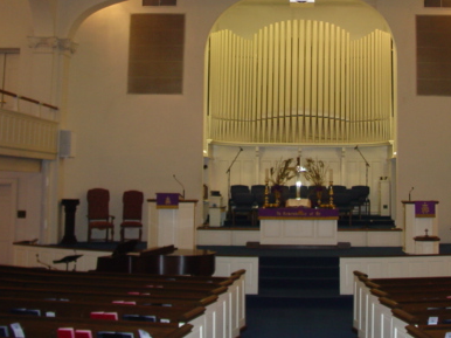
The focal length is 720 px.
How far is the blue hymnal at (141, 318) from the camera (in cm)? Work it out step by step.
Edge pixels: (121, 316), (157, 318)
Actual size: about 26.0 cm
Apparent size = sqrt((157 - 121)^2 + (318 - 316)^2) = 36 px
Distance = focal length * actual size / apparent size = 720 * 26.0 / 36 = 520.0 cm
